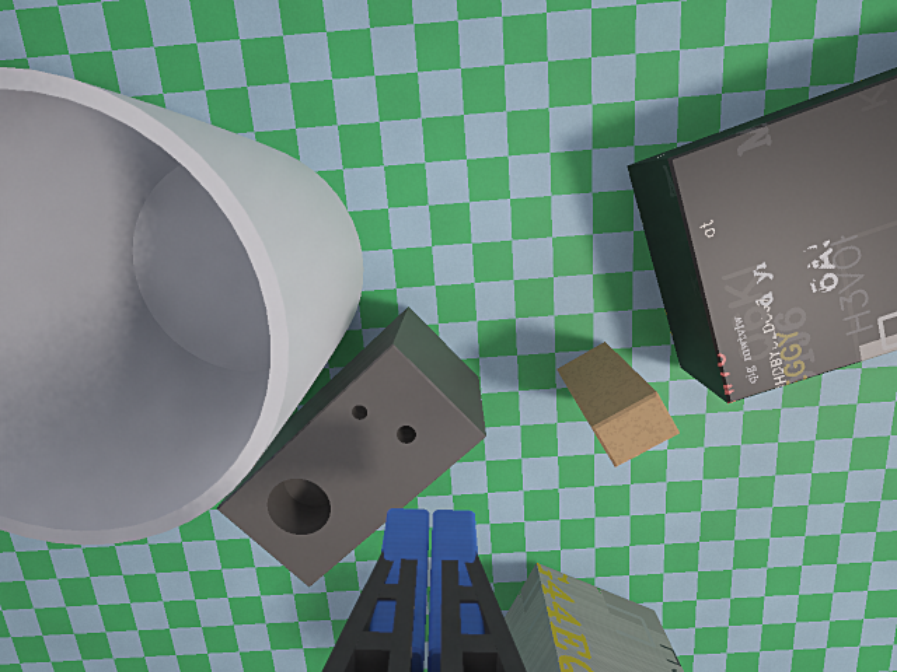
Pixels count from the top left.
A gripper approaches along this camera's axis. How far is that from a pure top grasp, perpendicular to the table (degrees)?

15°

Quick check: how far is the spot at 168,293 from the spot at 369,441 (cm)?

9.8 centimetres

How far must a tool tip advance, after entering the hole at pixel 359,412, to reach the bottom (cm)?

0.5 centimetres

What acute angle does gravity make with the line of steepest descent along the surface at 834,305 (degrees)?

90°

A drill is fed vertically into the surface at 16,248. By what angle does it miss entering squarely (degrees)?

89°

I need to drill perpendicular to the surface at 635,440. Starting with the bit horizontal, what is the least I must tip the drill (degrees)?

90°

